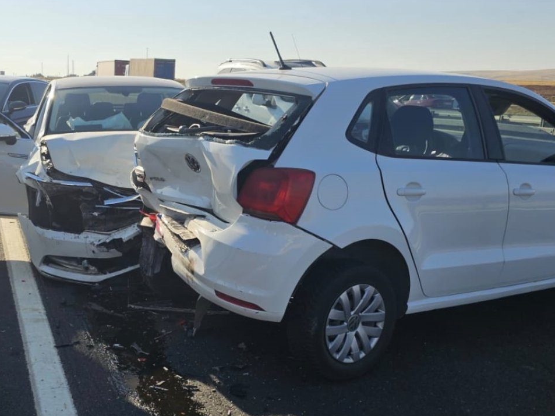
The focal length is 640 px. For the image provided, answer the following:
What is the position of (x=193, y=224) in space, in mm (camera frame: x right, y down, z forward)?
(-503, 98, 3851)

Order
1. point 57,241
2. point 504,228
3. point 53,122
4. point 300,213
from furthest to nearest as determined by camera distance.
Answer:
point 53,122 > point 57,241 > point 504,228 > point 300,213

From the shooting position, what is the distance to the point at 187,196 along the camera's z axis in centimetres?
401

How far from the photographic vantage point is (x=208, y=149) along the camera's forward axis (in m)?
3.69

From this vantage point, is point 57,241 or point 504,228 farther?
point 57,241

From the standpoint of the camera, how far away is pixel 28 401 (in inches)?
136

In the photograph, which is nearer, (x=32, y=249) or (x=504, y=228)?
(x=504, y=228)

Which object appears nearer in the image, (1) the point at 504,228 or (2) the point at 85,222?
(1) the point at 504,228

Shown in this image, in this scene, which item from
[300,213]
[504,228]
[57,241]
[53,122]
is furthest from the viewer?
[53,122]

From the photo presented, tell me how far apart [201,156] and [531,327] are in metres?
2.76

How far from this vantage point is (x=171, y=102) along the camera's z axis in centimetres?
443

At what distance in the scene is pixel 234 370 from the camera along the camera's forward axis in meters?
3.89

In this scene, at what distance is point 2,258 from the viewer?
6.25m

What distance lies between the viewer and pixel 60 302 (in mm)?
5015

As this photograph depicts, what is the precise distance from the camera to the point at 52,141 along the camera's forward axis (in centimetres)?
558

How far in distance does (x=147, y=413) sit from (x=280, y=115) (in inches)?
70.5

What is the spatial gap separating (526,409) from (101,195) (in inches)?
138

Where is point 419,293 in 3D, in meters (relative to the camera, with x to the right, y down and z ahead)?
(0.89, 0.54, 4.02)

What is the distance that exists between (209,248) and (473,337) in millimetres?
2072

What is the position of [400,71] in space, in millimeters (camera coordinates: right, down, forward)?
(824, -917, 4283)

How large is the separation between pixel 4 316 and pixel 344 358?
2562 mm

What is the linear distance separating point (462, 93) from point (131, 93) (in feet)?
12.8

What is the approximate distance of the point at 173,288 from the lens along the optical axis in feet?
15.5
